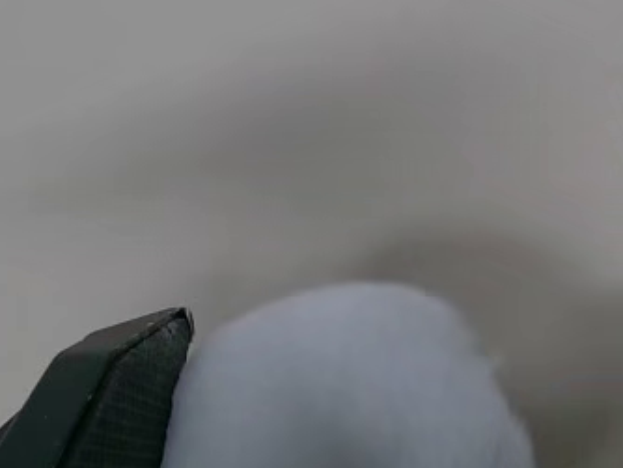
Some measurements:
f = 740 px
- Quick one: depth of the spot at pixel (187, 450)? Report lengths in mm.
- 85 mm
- Estimate depth: the spot at pixel (476, 224). Report lengths in mm.
- 115 mm
- What's the range from the camera to the spot at pixel (433, 2)? Report lengths in mm.
- 133 mm
